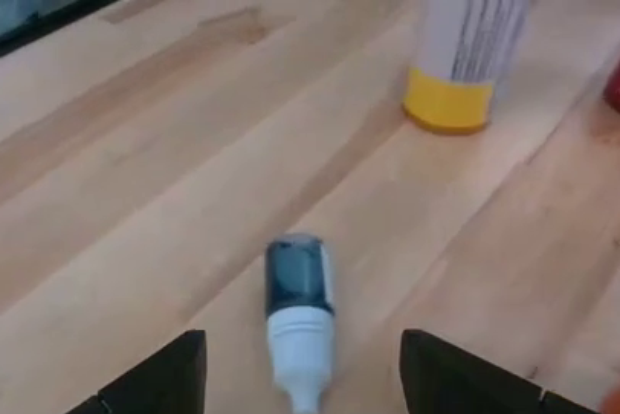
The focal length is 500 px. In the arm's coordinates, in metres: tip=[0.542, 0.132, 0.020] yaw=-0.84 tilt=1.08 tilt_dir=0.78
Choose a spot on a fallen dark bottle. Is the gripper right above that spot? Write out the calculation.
Fallen dark bottle: at (298, 320)
Going straight down, the gripper lands at: (314, 385)
Offset right in the image ≈ -0.003 m
Offset up in the image ≈ 0.015 m
Image right, in the arm's axes = (cos(yaw), sin(yaw)) = (cos(-0.84), sin(-0.84)) = (0.667, -0.745)
Image up, in the arm's axes = (-sin(yaw), cos(yaw)) = (0.745, 0.667)
Move = offset right · image right + offset up · image up = -0.003 · (0.667, -0.745) + 0.015 · (0.745, 0.667) = (0.009, 0.012) m
Goal = tip + move = (0.542, 0.132) + (0.009, 0.012) = (0.551, 0.144) m
Distance to move = √(0.009² + 0.012²) = 0.015 m
Lined up (within 0.02 m)? 0.015 < 0.02, so yes
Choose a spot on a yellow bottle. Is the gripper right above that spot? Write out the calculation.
Yellow bottle: at (460, 61)
Going straight down, the gripper lands at: (314, 385)
Offset right in the image ≈ 0.056 m
Offset up in the image ≈ 0.108 m
Image right, in the arm's axes = (cos(yaw), sin(yaw)) = (cos(-0.84), sin(-0.84)) = (0.667, -0.745)
Image up, in the arm's axes = (-sin(yaw), cos(yaw)) = (0.745, 0.667)
Move = offset right · image right + offset up · image up = 0.056 · (0.667, -0.745) + 0.108 · (0.745, 0.667) = (0.118, 0.030) m
Goal = tip + move = (0.542, 0.132) + (0.118, 0.030) = (0.660, 0.162) m
Distance to move = √(0.118² + 0.030²) = 0.122 m
Lined up (within 0.02 m)? 0.122 ≥ 0.02, so no
